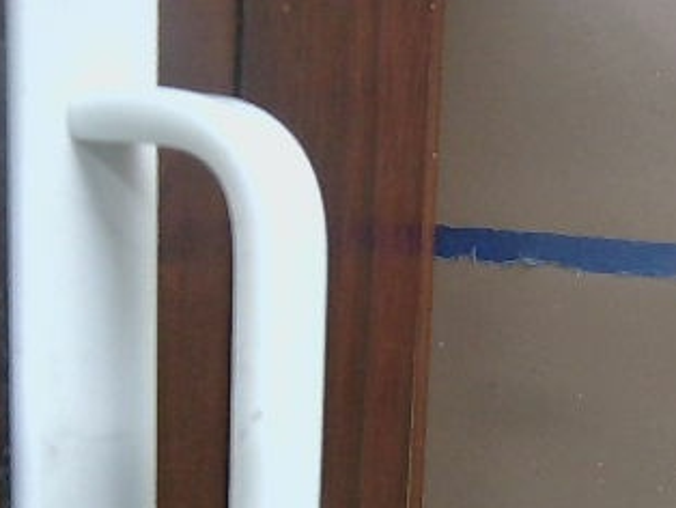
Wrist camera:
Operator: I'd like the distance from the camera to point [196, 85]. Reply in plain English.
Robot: The depth is 17.1 centimeters.
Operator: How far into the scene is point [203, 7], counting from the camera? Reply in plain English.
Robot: It's 17.1 centimeters away.
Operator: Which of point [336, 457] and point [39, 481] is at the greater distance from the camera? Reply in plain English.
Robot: Point [336, 457] lies farther out.
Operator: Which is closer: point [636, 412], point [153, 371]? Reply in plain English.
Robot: Closer: point [153, 371]
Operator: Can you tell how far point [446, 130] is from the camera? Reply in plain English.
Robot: Around 28.5 centimeters.
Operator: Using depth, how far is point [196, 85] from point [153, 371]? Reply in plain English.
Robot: They're about 4.9 centimeters apart.
